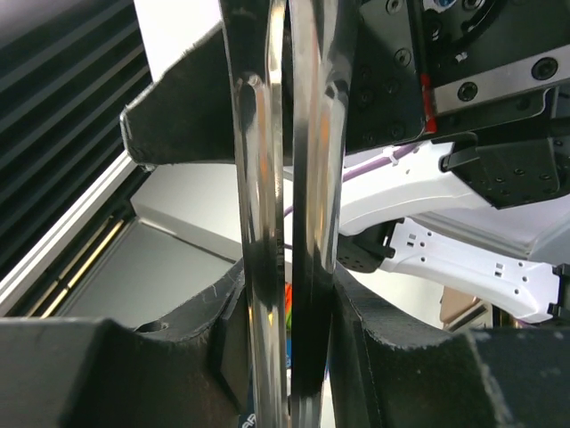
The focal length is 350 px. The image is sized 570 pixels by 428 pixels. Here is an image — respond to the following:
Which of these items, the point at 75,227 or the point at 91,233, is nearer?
the point at 75,227

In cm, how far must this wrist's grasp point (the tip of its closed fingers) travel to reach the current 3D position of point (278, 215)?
5.5

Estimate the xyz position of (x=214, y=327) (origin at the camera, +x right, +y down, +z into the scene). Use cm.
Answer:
(-1.6, 2.3, 7.3)

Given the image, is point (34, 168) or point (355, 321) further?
point (34, 168)

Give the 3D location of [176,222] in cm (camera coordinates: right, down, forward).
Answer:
(-91.3, 2.3, 277.3)

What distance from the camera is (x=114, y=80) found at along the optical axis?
2.150 meters

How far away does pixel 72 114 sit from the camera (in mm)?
1952

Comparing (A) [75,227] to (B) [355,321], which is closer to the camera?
(B) [355,321]

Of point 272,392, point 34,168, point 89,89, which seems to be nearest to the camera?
point 272,392

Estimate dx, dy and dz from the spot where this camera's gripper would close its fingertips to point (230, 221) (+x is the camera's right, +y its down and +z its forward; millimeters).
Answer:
(-486, -2, 2621)

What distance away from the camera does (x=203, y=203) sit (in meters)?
2.810

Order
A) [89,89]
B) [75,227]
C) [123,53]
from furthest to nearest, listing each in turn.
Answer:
[123,53] → [89,89] → [75,227]

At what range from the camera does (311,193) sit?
0.091 m

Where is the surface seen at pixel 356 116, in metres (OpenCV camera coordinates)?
(0.025, -0.039, 0.134)

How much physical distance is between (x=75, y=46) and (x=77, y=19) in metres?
0.132

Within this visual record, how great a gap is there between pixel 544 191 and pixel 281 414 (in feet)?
0.660

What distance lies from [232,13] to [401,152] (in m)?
0.243

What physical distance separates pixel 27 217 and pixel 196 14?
190.8 centimetres

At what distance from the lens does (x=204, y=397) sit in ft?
0.207

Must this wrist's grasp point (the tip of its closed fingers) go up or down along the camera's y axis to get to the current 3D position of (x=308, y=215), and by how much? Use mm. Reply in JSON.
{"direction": "up", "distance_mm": 19}

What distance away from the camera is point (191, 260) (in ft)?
9.413

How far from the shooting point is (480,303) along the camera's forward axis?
0.745 metres

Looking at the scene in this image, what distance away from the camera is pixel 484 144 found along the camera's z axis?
0.646 ft

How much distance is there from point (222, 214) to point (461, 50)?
2739mm

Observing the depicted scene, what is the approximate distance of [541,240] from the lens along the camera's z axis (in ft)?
2.365

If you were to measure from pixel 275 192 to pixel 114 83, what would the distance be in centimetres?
248.9

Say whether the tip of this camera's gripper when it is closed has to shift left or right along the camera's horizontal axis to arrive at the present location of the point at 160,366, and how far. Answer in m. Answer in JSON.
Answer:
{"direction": "left", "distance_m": 0.016}
